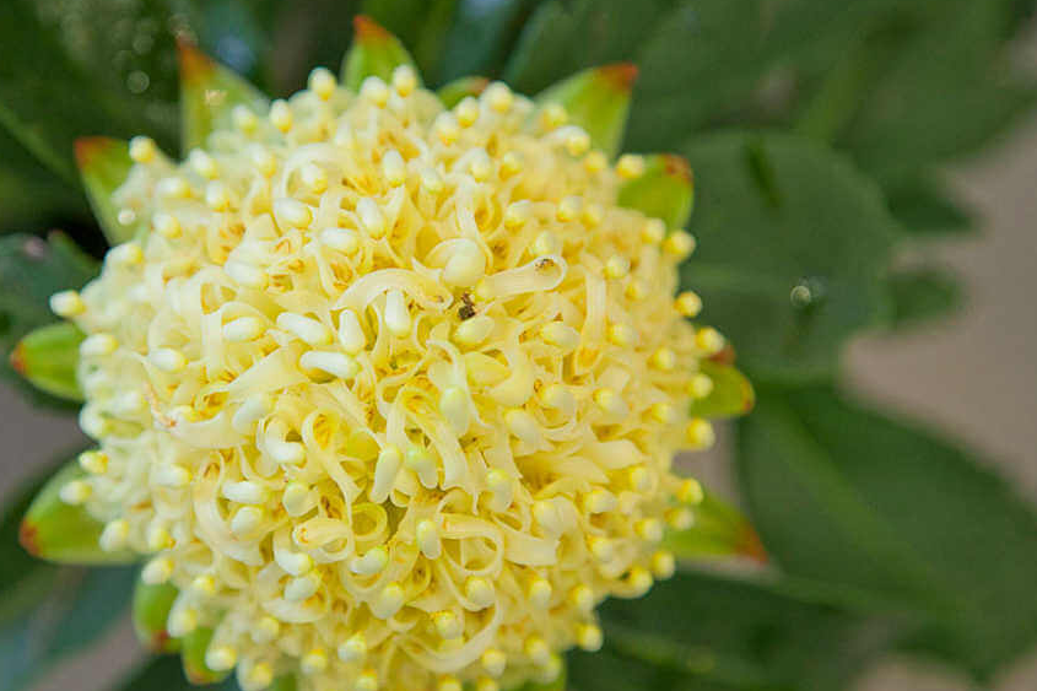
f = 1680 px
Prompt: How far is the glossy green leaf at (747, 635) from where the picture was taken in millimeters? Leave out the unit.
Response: 284

